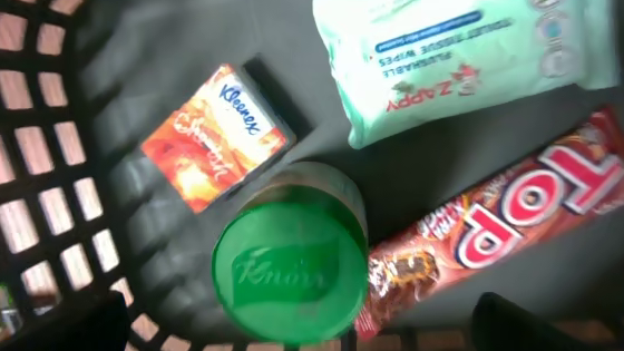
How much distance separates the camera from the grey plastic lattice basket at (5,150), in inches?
6.8 inches.

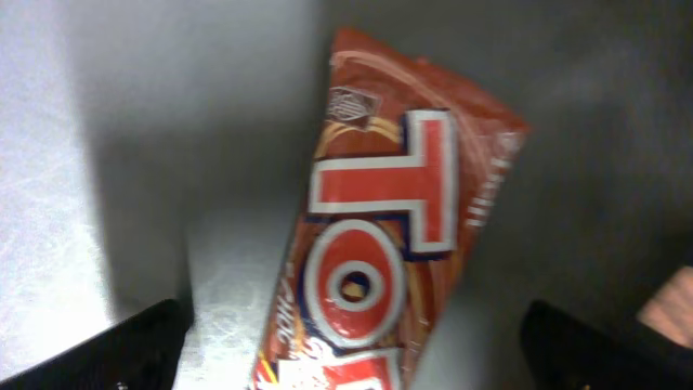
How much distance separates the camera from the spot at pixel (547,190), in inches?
3.7 inches.

